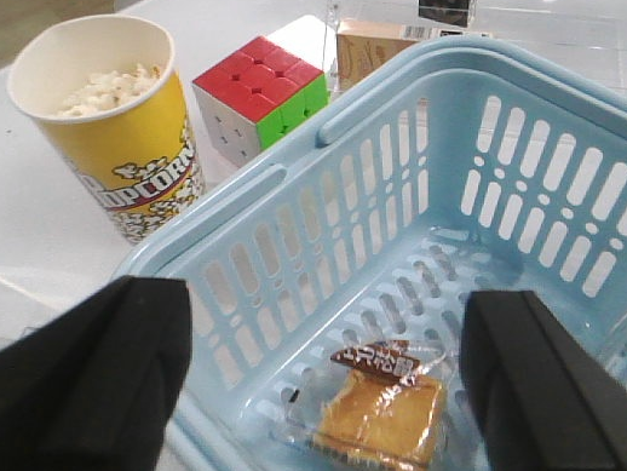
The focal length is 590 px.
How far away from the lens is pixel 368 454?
1.270 feet

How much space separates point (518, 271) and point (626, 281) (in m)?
0.097

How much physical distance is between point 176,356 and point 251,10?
2.381ft

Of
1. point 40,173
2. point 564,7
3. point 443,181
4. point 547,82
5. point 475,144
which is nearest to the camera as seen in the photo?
point 547,82

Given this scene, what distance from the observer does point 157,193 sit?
1.605 ft

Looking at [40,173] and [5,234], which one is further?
[40,173]

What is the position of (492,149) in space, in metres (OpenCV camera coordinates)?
(0.133, -0.064, 0.434)

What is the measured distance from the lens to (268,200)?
13.86 inches

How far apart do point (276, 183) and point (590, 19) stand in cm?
52.1

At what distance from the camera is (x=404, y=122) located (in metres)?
0.442

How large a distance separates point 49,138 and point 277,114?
0.605ft

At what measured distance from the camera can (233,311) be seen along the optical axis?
0.399 metres

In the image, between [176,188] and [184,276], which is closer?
[184,276]

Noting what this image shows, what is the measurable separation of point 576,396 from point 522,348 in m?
0.012

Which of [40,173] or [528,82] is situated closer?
[528,82]

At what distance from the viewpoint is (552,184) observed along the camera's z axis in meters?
0.470

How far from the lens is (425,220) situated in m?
0.524

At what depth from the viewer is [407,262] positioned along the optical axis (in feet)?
1.674

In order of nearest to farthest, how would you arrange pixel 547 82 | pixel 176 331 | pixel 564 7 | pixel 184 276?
pixel 176 331 → pixel 184 276 → pixel 547 82 → pixel 564 7

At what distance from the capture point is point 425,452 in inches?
15.06

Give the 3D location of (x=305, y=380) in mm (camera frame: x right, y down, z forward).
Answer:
(-6, 109, 460)

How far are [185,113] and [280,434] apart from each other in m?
0.253

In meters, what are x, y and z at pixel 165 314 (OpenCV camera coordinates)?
(-0.025, 0.013, 0.103)
